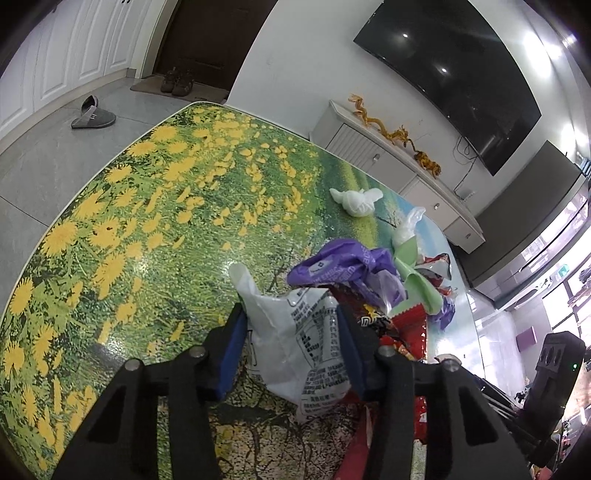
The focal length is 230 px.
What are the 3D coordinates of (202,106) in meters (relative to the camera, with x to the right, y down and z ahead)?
(-0.144, -0.229, 0.292)

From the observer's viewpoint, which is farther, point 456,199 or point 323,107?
point 456,199

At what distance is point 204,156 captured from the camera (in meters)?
0.221

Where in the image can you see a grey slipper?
(94, 118)

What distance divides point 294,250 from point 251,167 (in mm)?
116

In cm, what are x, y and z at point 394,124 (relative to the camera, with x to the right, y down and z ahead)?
(68.2, -82.9, 123.6)

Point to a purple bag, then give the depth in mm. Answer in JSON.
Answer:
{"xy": [343, 266], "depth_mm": 162}

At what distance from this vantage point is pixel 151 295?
121mm

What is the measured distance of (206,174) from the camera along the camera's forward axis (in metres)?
0.206

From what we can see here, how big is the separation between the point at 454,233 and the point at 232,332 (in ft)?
6.667

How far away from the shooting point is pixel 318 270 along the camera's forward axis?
16.8 centimetres

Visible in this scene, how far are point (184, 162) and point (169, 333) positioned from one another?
6.64 inches

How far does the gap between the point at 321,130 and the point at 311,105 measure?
0.763ft

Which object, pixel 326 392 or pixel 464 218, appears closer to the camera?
pixel 326 392

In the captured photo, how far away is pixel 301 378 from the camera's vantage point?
0.110 metres

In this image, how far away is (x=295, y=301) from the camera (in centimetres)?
11.4

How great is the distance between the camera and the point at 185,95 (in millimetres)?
1260

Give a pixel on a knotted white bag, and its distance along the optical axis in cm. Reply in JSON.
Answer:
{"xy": [354, 199], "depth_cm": 25.9}

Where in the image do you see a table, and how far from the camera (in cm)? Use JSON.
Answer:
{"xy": [147, 206], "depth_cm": 15.4}

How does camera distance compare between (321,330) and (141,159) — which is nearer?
(321,330)

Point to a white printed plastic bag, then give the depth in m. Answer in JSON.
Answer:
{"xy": [295, 343], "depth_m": 0.112}

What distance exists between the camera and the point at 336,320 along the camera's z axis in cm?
11.3
